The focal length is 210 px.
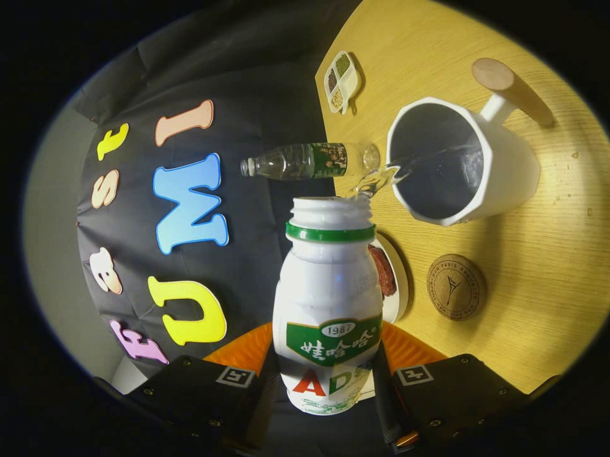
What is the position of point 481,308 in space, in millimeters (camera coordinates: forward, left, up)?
(160, -203, -107)

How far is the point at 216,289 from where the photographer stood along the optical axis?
2.005ft

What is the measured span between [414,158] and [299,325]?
14.3 cm

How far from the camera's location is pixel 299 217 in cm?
9.1

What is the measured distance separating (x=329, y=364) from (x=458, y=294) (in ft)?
0.695

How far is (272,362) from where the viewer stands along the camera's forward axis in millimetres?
91

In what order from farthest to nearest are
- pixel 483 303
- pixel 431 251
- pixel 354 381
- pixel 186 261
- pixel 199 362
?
1. pixel 186 261
2. pixel 431 251
3. pixel 483 303
4. pixel 354 381
5. pixel 199 362

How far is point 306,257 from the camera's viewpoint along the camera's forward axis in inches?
3.47

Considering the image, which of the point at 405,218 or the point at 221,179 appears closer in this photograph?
the point at 405,218

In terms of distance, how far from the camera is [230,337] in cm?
61.1

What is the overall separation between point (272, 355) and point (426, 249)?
0.834 feet

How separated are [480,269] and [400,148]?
0.569ft

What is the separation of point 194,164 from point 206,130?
15.1cm

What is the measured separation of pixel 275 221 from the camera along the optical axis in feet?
2.034

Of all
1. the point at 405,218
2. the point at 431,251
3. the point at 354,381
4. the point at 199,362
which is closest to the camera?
the point at 199,362

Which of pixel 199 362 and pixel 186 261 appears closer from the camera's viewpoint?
pixel 199 362

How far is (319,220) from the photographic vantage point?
8.6 centimetres

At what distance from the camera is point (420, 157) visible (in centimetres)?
12.8

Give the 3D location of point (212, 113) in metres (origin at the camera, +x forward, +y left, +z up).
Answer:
(0.599, 0.354, 0.481)

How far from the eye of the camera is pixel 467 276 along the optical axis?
0.179 metres

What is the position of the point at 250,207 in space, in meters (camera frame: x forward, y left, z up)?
(0.616, 0.166, 0.072)

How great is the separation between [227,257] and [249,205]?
0.193 meters

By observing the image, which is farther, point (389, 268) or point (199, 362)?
point (389, 268)
